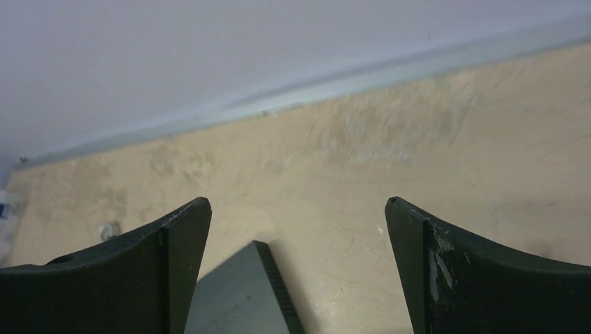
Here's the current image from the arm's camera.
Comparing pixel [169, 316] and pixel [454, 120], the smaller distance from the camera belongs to pixel [169, 316].
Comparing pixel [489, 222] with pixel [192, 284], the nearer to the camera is pixel [192, 284].
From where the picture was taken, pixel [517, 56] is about 25.6 centimetres away.
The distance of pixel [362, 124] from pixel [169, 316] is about 24.9 centimetres.
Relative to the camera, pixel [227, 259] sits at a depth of 30.0 centimetres.
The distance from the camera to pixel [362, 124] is 30.5 centimetres.
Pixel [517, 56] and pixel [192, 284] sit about 30.3 centimetres from each other.
